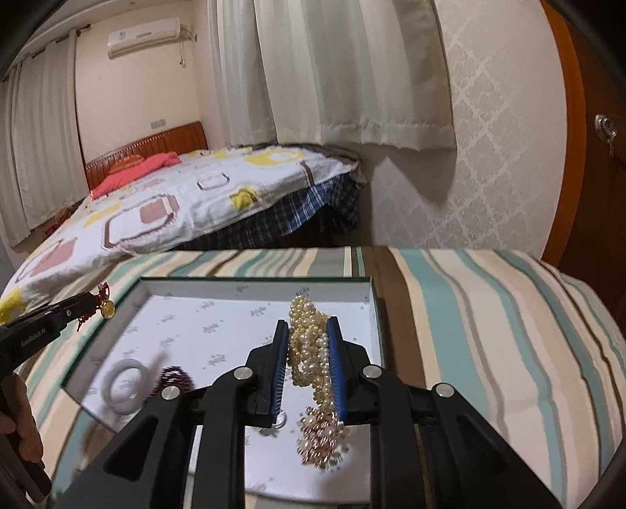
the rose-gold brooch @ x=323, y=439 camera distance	138 millimeters
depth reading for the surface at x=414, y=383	173 millimeters
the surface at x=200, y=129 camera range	2142 millimeters
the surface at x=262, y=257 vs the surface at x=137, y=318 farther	The surface at x=262, y=257
